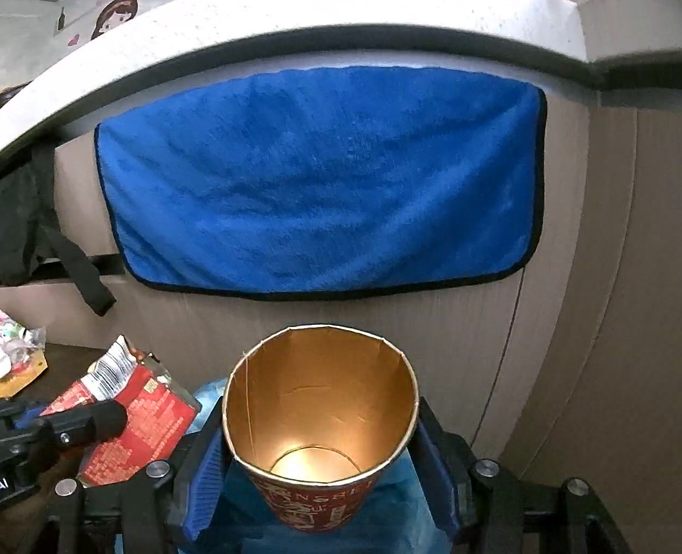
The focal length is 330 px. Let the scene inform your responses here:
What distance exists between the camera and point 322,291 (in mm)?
255

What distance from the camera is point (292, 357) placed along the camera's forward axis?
0.133m

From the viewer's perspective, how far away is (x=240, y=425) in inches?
4.22

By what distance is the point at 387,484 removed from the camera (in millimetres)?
197

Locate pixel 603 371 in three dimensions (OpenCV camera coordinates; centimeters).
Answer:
(19.5, 6.1, 18.2)

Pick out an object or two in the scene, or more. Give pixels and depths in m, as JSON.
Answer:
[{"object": "wrapper", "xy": [134, 426], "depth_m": 0.137}, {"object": "red paper cup", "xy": [318, 507], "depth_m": 0.090}]

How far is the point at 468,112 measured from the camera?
0.646ft

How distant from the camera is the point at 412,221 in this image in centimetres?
22.8

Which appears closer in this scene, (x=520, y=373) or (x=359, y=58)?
(x=359, y=58)

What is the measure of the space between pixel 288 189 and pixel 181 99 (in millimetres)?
114

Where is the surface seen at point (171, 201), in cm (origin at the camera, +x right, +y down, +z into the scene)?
(-13.2, -6.3, 23.5)

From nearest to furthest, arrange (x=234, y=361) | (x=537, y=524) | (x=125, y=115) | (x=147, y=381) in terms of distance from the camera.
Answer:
(x=537, y=524) < (x=147, y=381) < (x=125, y=115) < (x=234, y=361)

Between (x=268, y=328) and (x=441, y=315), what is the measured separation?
0.493ft

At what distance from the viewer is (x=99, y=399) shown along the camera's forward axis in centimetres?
12.6

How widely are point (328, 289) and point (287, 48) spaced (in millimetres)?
188

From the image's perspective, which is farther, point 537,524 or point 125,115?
point 125,115

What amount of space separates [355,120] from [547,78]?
16.5cm

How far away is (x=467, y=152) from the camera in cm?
20.7
